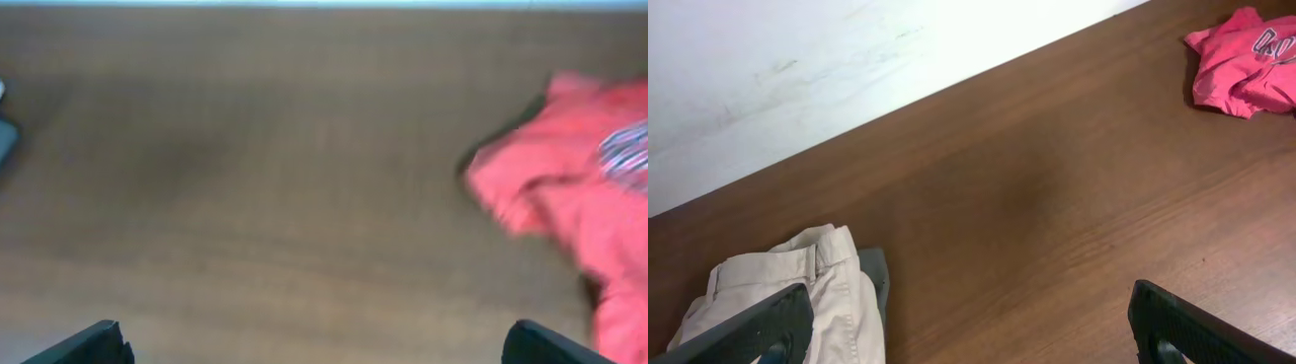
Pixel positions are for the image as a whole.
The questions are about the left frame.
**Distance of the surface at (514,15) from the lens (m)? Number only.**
0.576

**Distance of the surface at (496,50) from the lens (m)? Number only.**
0.553

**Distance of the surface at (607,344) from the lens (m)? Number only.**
0.383

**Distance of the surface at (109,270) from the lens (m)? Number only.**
0.470

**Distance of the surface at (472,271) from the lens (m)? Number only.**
0.433

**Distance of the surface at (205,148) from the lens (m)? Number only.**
0.529

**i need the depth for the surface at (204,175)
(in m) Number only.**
0.512

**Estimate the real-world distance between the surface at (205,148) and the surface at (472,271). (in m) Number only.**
0.354

